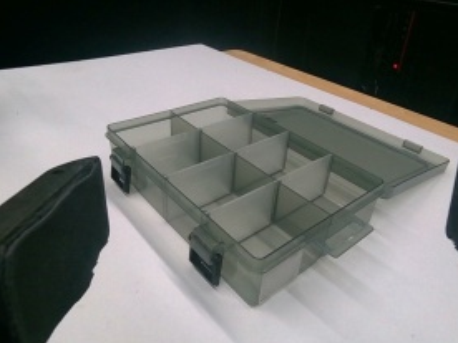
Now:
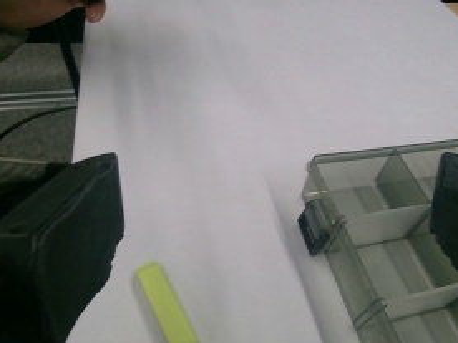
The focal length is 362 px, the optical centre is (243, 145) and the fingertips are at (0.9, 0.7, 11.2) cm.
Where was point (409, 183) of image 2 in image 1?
[196, 133]
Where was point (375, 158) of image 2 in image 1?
[161, 121]
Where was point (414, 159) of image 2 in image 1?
[193, 118]
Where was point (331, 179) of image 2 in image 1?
[131, 141]
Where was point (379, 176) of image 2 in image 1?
[171, 134]
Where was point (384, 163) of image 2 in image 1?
[169, 123]
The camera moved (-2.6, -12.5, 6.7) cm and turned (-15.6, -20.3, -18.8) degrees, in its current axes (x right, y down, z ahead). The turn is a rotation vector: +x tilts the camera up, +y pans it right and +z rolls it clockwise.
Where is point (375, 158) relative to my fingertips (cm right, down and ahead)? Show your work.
In image 1: (161, 121)
Lens distortion: small
With the camera's turn undone = (161, 121) rotated by (15.6, 20.3, 18.8) degrees = (318, 14)
Shift in y = 14 - 158 = -144 px
Pixels from centre = 14 - 145 = -131 px
Depth = (focal length × move down - pixels from centre × move ahead) / shift = (362 × (-12.5) - (-131) × 6.7) / (-144) = (-4525 - (-877.7)) / (-144) = -3647.3 / (-144) = 25.3 cm
Right of the camera = (x - centre x) × depth / focal length = (375 - 243) × 25.3 / 362 = 9.2 cm
Down from the camera = (y - centre y) × depth / focal length = (158 - 145) × 25.3 / 362 = 0.9 cm
Offset = (right, down, depth) - fingertips = (9.2, 0.9, 25.3) - (0.9, 0.7, 11.2) = (8.3, 0.2, 14.1) cm
Between the fingers? no
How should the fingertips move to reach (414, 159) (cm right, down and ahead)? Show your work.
In image 1: (193, 118)
Lens distortion: small
With the camera's turn undone = (193, 118) rotated by (15.6, 20.3, 18.8) degrees = (352, 19)
Shift in y = 19 - 159 = -140 px
Pixels from centre = 19 - 145 = -126 px
Depth = (focal length × move down - pixels from centre × move ahead) / shift = (362 × (-12.5) - (-126) × 6.7) / (-140) = (-4525 - (-844.2)) / (-140) = -3680.8 / (-140) = 26.3 cm
Right of the camera = (x - centre x) × depth / focal length = (414 - 243) × 26.3 / 362 = 12.4 cm
Down from the camera = (y - centre y) × depth / focal length = (159 - 145) × 26.3 / 362 = 1.0 cm
Offset = (right, down, depth) - fingertips = (12.4, 1.0, 26.3) - (0.9, 0.7, 11.2) = (11.5, 0.3, 15.1) cm
Between the fingers? no
